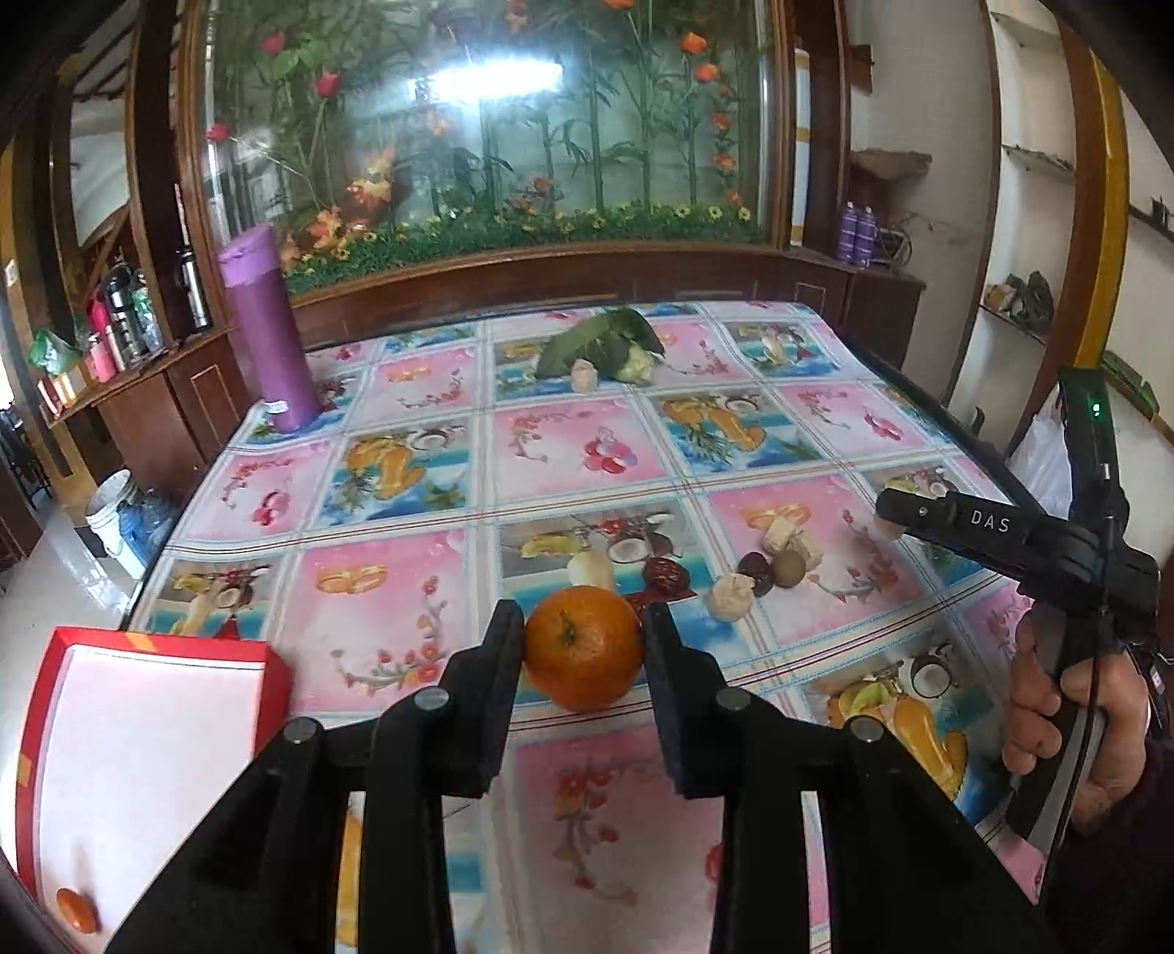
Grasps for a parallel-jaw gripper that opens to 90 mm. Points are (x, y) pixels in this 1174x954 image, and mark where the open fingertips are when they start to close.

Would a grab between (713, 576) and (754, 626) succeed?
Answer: Yes

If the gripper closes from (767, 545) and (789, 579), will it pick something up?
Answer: No

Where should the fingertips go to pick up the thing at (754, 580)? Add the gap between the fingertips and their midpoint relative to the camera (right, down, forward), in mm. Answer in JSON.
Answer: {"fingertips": [[747, 515], [797, 618]], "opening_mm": 83, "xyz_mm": [113, 40, 253]}

